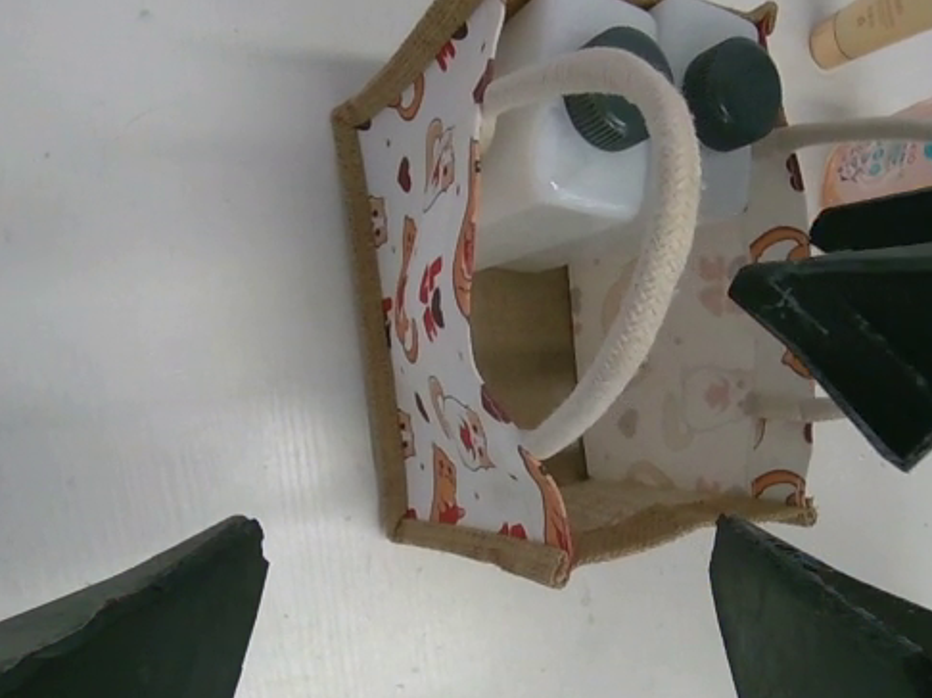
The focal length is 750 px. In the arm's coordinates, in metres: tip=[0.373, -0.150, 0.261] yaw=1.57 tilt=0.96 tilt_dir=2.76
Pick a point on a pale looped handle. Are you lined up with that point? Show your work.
Pale looped handle: at (591, 69)
Spot straight below the gripper: (260, 469)
Error right in the image ~ 0.039 m
Error up in the image ~ 0.108 m
Image right, in the arm's axes = (cos(yaw), sin(yaw)) = (cos(1.57), sin(1.57)) = (0.001, 1.000)
Image up, in the arm's axes = (-sin(yaw), cos(yaw)) = (-1.000, 0.001)
Move = error right * image right + error up * image up = 0.039 * (0.001, 1.000) + 0.108 * (-1.000, 0.001) = (-0.108, 0.039) m
Goal = tip + move = (0.373, -0.150) + (-0.108, 0.039) = (0.265, -0.111) m
Length of the move = sqrt((-0.108)**2 + 0.039**2) = 0.115 m
Lined up (within 0.02 m)? 0.115 >= 0.02, so no
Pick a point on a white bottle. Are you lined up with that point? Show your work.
White bottle: at (557, 190)
Spot straight below the gripper: (260, 469)
Error right in the image ~ 0.065 m
Error up in the image ~ 0.098 m
Image right, in the arm's axes = (cos(yaw), sin(yaw)) = (cos(1.57), sin(1.57)) = (0.001, 1.000)
Image up, in the arm's axes = (-sin(yaw), cos(yaw)) = (-1.000, 0.001)
Move = error right * image right + error up * image up = 0.065 * (0.001, 1.000) + 0.098 * (-1.000, 0.001) = (-0.098, 0.065) m
Goal = tip + move = (0.373, -0.150) + (-0.098, 0.065) = (0.275, -0.085) m
Length of the move = sqrt((-0.098)**2 + 0.065**2) = 0.118 m
Lined up (within 0.02 m)? 0.118 >= 0.02, so no
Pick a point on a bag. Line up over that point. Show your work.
Bag: at (643, 415)
Spot straight below the gripper: (260, 469)
Error right in the image ~ 0.187 m
Error up in the image ~ 0.027 m
Image right, in the arm's axes = (cos(yaw), sin(yaw)) = (cos(1.57), sin(1.57)) = (0.001, 1.000)
Image up, in the arm's axes = (-sin(yaw), cos(yaw)) = (-1.000, 0.001)
Move = error right * image right + error up * image up = 0.187 * (0.001, 1.000) + 0.027 * (-1.000, 0.001) = (-0.027, 0.187) m
Goal = tip + move = (0.373, -0.150) + (-0.027, 0.187) = (0.346, 0.037) m
Length of the move = sqrt((-0.027)**2 + 0.187**2) = 0.189 m
Lined up already (within 0.02 m)? 0.189 >= 0.02, so no
